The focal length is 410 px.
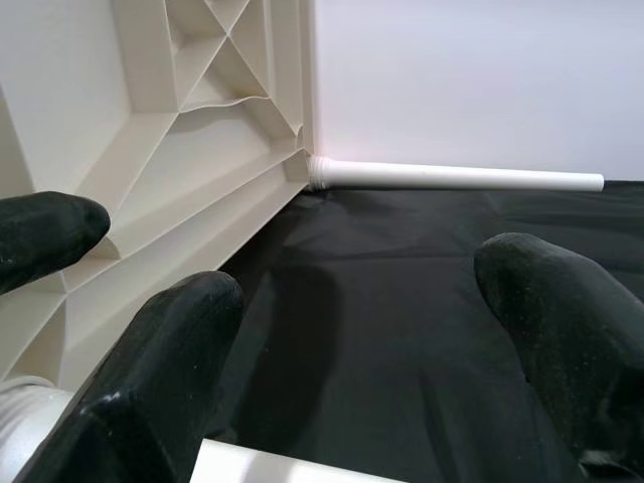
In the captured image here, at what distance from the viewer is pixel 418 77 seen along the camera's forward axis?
0.518 metres

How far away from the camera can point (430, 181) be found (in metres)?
0.544

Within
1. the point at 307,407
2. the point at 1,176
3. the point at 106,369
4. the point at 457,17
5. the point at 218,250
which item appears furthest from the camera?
the point at 457,17

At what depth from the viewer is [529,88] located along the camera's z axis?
0.506 metres

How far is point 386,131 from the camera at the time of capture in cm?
54.0

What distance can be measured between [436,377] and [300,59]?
0.376 metres

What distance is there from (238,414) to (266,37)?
0.302 meters

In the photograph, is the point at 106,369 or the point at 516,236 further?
the point at 516,236

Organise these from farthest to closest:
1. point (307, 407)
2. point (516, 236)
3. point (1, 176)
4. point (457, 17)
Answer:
point (457, 17) > point (307, 407) > point (1, 176) > point (516, 236)

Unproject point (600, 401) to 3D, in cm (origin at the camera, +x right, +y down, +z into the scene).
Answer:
(4.1, 2.4, 5.9)

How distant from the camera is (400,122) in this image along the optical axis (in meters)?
0.535

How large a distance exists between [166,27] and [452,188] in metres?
0.420

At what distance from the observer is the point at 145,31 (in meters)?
0.220

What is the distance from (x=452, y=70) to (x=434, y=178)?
13.6 cm

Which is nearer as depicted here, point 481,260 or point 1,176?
point 481,260

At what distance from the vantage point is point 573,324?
6.5cm

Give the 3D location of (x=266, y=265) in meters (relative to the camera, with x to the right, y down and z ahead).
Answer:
(-0.052, 0.025, 0.375)

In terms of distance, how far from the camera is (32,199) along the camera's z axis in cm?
9.9

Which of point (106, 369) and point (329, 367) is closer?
point (106, 369)

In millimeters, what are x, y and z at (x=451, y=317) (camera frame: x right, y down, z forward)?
(93, 58, 293)

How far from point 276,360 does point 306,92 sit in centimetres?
37.9

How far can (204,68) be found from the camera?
0.257 m

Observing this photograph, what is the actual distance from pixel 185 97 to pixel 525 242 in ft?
0.708
